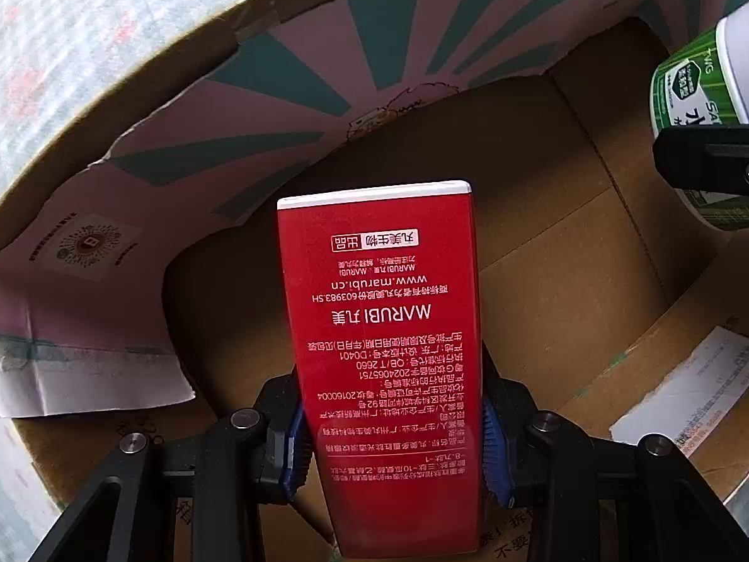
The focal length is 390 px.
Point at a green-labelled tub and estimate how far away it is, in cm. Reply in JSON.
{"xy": [705, 116], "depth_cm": 7.2}
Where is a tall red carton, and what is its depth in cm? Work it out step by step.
Location: (383, 343)
Edges: (298, 380), (481, 365)
Size in pixels = √((481 − 298)² + (380 − 365)²) = 184 px
Actual size ≈ 4.0 cm
Depth = focal length × actual size / size in pixels = 390 × 4.0 / 184 = 8.5 cm
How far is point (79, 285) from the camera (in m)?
0.098
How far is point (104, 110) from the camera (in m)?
0.061
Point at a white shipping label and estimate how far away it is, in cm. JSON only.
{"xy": [693, 394], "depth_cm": 10.3}
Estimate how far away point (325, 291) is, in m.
0.078
